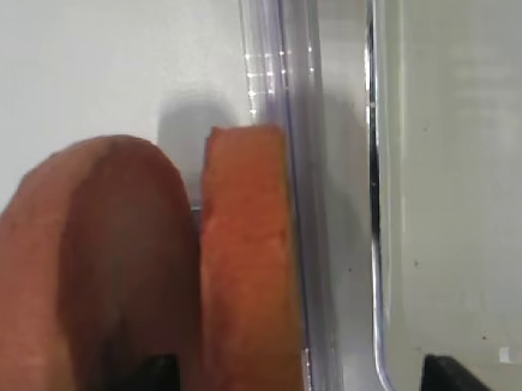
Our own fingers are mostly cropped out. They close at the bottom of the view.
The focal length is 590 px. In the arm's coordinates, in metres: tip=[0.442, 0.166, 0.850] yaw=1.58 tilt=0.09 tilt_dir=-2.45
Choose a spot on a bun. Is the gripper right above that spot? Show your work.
Bun: at (253, 343)
Going straight down, the gripper lands at: (301, 378)
Error right in the image ~ -0.007 m
Error up in the image ~ 0.020 m
Image right, in the arm's axes = (cos(yaw), sin(yaw)) = (cos(1.58), sin(1.58)) = (-0.009, 1.000)
Image up, in the arm's axes = (-sin(yaw), cos(yaw)) = (-1.000, -0.009)
Move = error right * image right + error up * image up = -0.007 * (-0.009, 1.000) + 0.020 * (-1.000, -0.009) = (-0.020, -0.007) m
Goal = tip + move = (0.442, 0.166) + (-0.020, -0.007) = (0.422, 0.159) m
Distance to move = sqrt((-0.020)**2 + (-0.007)**2) = 0.021 m
Lined up (within 0.02 m)? 0.021 >= 0.02, so no
